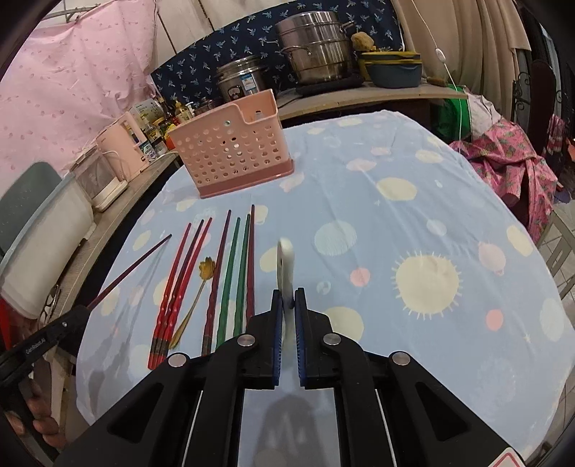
The scene depth at the surface at 309,82 is 729 mm.
Along the camera's viewing axis, the surface at 160,222 is 391 mm out.
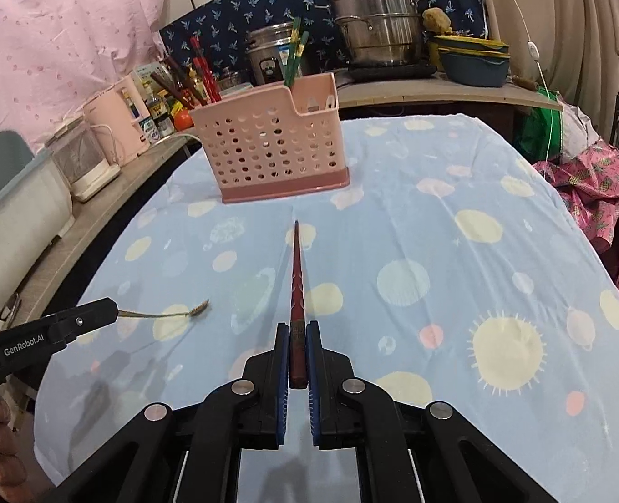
The scene depth at the surface at 188,404 is 187 mm.
Along the camera's viewing axis, the surface at 515,424 is 123 mm out.
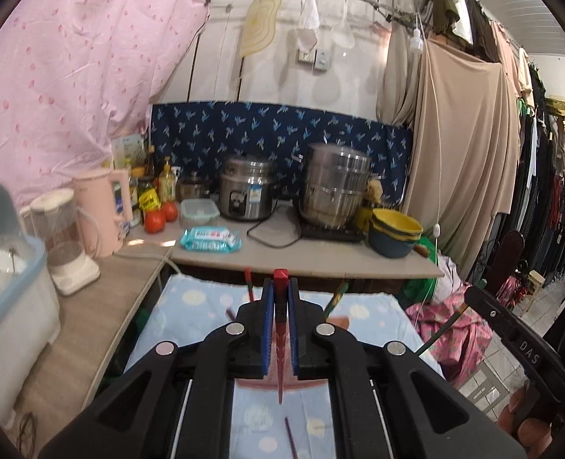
The scene depth at the surface at 354,70 is 1050 mm.
Along the camera's viewing axis, the surface at 278,403 is 326 mm out.
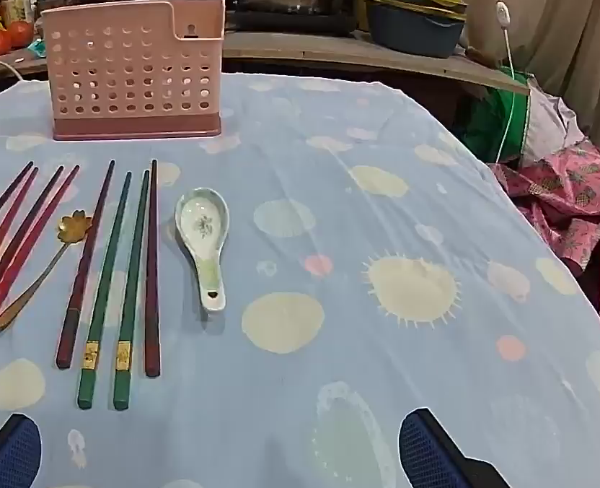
The scene depth at the surface at 133,480 is 160 mm.
Along the camera's viewing axis, the surface at 117,237 is 295 mm out.
